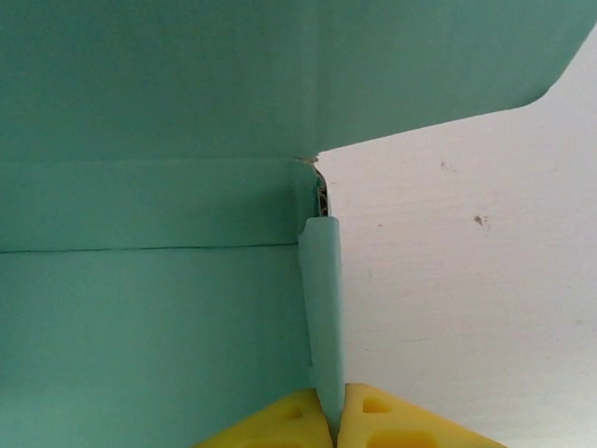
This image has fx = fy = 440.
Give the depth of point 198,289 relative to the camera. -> About 12.2 centimeters
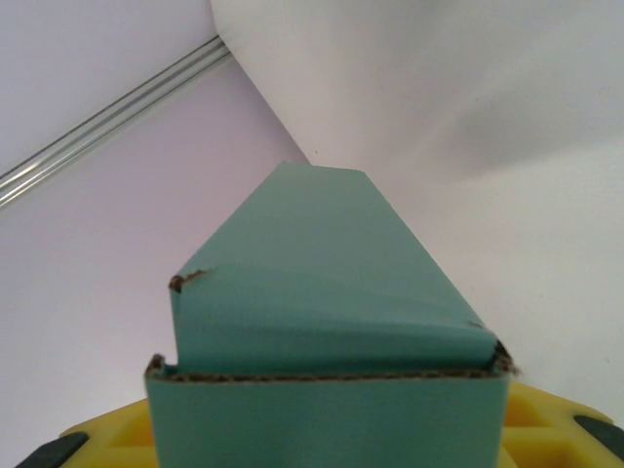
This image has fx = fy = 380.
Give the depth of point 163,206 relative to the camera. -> About 67.7 centimeters
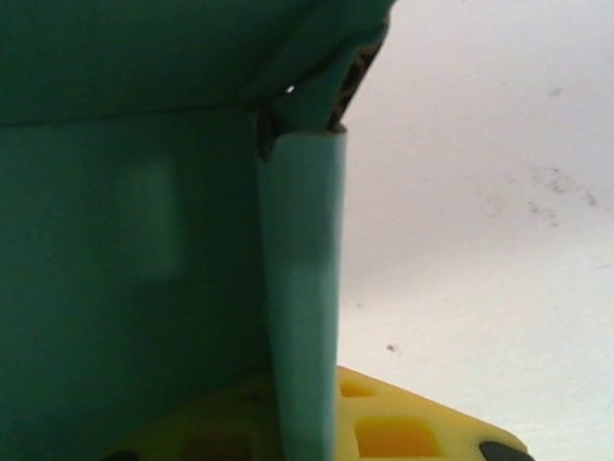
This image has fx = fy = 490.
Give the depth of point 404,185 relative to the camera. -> About 21.1 centimeters
